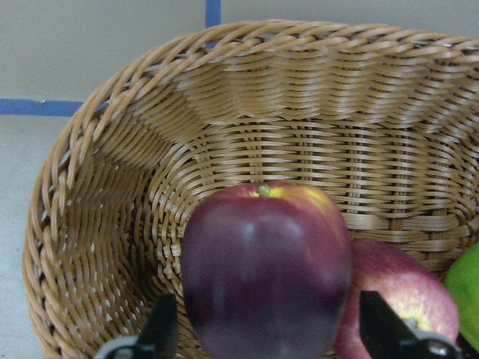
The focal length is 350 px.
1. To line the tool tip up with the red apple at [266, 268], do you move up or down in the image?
Up.
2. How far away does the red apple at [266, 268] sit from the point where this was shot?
Approx. 152 millimetres.
